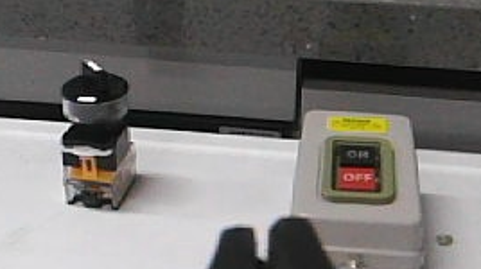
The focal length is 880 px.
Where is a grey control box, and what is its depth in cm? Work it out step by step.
Position in the image: (358, 173)
Opposite edges: (293, 211), (420, 211)
Apparent size = 420 - 293 = 127 px
Actual size ≈ 5.5 cm
Distance from the camera = focal length * actual size / apparent size = 880 * 5.5 / 127 = 38.1 cm
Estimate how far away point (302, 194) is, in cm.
39.4
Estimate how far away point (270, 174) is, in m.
0.501
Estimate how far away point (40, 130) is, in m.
0.544
